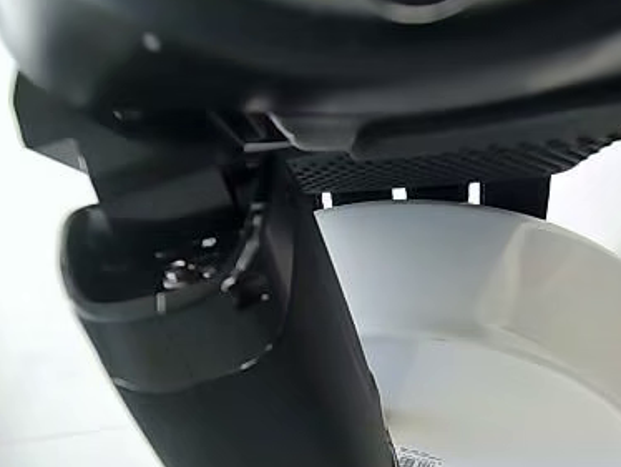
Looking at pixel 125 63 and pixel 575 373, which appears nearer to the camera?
pixel 125 63

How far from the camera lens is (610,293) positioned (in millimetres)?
104

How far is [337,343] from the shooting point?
64 mm

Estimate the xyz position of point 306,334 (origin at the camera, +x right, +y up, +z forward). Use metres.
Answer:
(-0.001, -0.012, 0.060)

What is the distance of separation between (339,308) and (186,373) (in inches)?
0.83

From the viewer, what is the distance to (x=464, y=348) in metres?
0.095

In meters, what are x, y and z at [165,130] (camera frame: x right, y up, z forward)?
(-0.015, 0.011, 0.058)

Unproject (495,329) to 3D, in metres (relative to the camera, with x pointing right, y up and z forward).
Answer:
(0.037, -0.019, 0.094)

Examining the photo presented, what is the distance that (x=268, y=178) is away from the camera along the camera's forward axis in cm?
6.3

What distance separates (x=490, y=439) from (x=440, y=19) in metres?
0.092

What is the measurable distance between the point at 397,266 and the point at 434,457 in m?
0.048

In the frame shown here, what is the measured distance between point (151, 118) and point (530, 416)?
9.1cm

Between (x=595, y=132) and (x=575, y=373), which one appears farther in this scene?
(x=575, y=373)

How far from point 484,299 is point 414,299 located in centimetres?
1.4

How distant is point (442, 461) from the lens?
4.35 inches

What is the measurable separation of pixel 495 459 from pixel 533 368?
0.029m

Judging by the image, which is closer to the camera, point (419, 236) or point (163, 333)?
point (163, 333)

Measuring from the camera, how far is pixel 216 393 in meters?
0.059

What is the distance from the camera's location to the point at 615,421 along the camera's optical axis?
0.309 ft

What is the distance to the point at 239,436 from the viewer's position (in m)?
0.062

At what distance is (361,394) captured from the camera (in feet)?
0.218
